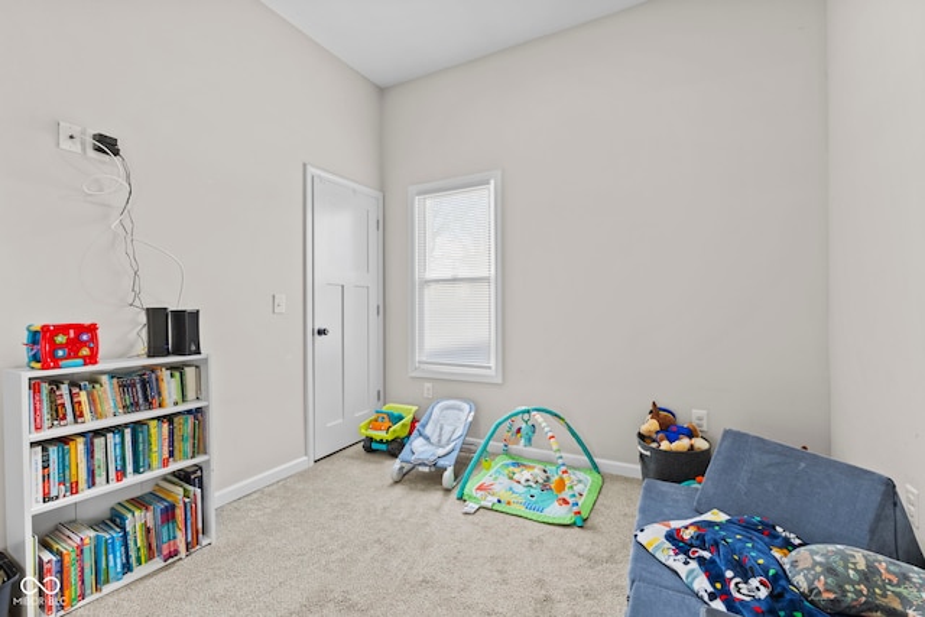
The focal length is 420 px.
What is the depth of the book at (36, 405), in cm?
154.0
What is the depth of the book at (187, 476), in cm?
202.3
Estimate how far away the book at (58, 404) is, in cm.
159.3
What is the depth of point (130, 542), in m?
1.779
